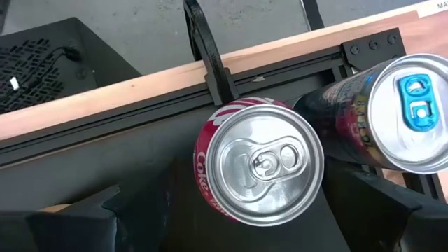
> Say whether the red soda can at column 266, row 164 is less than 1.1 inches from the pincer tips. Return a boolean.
True
